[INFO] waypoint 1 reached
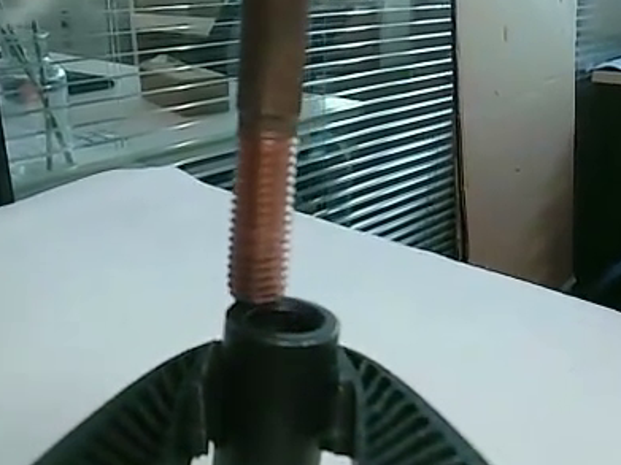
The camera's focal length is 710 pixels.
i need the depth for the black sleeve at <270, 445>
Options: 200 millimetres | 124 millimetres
124 millimetres
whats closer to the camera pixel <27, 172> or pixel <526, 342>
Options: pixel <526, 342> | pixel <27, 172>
pixel <526, 342>
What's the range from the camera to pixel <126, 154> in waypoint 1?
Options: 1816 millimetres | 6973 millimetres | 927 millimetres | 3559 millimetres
927 millimetres
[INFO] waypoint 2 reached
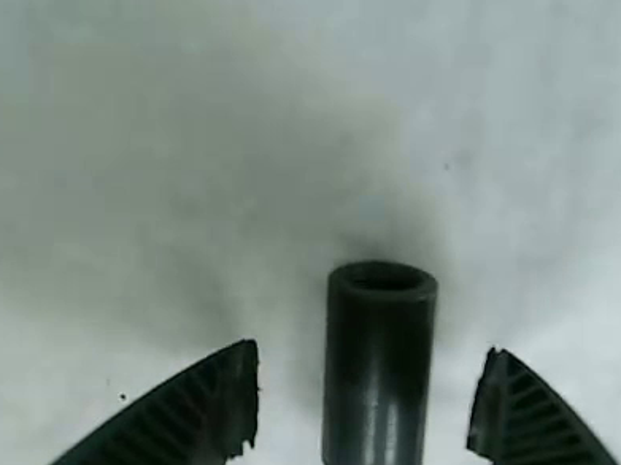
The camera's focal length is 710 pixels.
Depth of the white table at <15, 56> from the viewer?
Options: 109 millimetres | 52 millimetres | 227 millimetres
109 millimetres
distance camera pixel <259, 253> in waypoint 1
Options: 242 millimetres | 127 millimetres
127 millimetres
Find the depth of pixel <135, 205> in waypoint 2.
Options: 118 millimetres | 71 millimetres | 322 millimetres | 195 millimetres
118 millimetres
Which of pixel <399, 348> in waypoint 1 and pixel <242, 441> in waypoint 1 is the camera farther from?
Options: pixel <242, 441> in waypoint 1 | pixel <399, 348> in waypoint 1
pixel <399, 348> in waypoint 1
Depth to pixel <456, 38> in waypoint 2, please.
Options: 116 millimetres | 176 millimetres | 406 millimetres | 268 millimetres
116 millimetres
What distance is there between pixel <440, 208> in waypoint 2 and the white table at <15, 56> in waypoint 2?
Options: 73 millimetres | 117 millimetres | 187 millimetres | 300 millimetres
73 millimetres
